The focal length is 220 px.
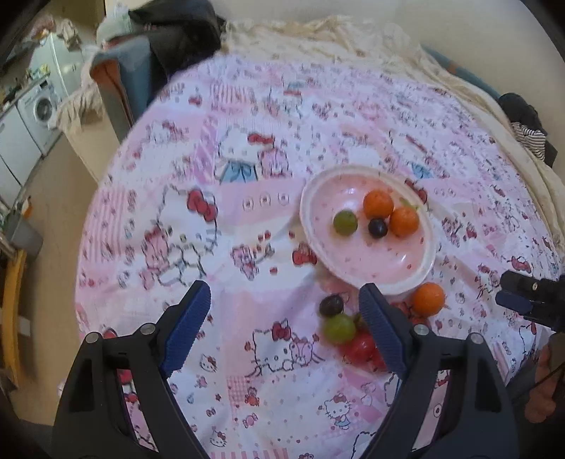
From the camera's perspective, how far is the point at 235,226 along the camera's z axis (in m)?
0.26

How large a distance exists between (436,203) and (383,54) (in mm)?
1135

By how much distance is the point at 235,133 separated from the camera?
0.33m

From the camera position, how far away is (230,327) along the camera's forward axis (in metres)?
0.18

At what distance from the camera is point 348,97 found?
17.88 inches

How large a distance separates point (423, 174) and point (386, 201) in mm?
150

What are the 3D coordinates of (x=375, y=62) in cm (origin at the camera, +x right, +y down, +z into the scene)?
(45.9, -82.5, 78.8)

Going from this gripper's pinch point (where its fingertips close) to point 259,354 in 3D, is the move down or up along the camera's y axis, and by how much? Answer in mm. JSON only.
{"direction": "down", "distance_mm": 83}

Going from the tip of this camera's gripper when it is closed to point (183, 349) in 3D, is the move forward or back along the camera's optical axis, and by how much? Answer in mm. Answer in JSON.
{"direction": "back", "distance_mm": 60}

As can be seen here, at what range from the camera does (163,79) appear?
1.206 ft

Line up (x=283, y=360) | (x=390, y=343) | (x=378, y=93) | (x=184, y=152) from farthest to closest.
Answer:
(x=378, y=93) > (x=184, y=152) > (x=283, y=360) > (x=390, y=343)

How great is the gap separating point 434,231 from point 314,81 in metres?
0.48

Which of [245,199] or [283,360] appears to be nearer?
[283,360]

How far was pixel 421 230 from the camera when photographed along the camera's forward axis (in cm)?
27.0

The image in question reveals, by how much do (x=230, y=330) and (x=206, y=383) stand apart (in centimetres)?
6.1

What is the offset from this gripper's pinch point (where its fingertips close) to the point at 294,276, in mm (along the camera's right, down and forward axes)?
(11, 17, 90)

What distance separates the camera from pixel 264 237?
0.25m

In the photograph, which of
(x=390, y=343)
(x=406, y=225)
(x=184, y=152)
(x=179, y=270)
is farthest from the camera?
(x=184, y=152)

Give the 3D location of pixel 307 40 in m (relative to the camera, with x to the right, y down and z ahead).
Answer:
(0.130, -1.022, 0.863)

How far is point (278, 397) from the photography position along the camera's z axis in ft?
0.51

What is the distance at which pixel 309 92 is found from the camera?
1.473 feet

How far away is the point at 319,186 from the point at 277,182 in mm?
55

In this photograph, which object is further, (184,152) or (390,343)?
(184,152)

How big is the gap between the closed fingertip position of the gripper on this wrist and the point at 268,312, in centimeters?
8.0

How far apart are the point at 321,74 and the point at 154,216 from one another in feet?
2.05

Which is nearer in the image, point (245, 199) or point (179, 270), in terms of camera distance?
point (179, 270)

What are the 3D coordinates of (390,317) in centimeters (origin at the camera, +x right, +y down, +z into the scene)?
(4.4, 3.7, 7.6)
